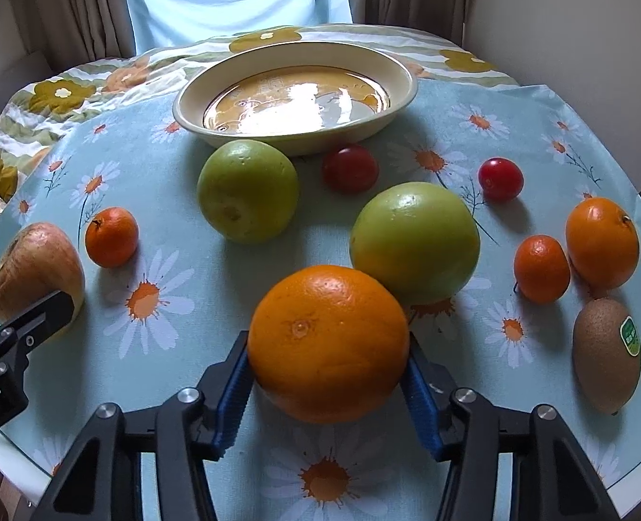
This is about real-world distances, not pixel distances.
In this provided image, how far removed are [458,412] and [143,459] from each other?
0.137 metres

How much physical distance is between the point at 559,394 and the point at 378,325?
0.119 m

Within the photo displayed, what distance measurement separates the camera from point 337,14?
1090 mm

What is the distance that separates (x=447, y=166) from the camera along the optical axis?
7.40 inches

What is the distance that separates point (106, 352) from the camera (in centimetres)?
12.6

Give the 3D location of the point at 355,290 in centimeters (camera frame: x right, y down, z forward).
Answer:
(1.1, 1.0, 9.4)

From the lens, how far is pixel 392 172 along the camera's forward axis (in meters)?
0.184

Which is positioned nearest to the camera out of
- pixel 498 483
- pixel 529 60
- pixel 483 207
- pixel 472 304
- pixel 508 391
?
pixel 498 483

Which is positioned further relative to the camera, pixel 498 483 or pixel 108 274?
pixel 108 274

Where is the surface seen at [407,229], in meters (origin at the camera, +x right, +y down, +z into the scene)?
(0.032, -0.011, 0.105)

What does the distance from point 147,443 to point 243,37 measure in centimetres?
120.6

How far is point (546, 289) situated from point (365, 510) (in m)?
0.132

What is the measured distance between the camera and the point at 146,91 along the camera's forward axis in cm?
70.1

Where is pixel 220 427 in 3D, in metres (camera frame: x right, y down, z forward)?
(-0.028, 0.046, 0.068)

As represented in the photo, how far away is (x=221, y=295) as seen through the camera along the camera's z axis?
14.3cm

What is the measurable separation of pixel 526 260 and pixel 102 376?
0.232 meters

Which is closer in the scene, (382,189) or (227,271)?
(227,271)

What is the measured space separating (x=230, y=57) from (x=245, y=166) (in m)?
0.212

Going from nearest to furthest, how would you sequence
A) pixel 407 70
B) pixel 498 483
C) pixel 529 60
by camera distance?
pixel 498 483 < pixel 407 70 < pixel 529 60

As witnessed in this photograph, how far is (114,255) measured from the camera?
5.56 inches

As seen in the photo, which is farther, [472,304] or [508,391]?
[472,304]

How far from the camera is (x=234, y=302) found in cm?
14.1

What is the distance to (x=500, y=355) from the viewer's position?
11.9 cm
